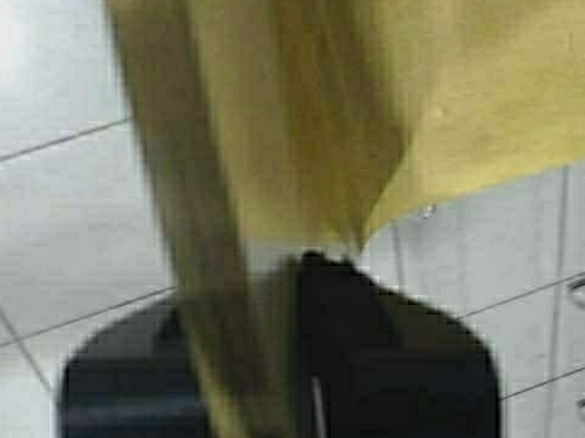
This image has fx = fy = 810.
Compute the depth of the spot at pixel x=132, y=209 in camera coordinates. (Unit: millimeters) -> ~874 mm
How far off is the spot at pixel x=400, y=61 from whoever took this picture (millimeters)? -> ~731 mm
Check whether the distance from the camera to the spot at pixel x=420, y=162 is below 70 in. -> yes
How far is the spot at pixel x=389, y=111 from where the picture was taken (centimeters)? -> ~75 cm
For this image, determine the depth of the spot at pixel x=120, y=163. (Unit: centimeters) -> ~84 cm
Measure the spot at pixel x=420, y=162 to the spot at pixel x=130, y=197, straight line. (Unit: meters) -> ~0.31 m
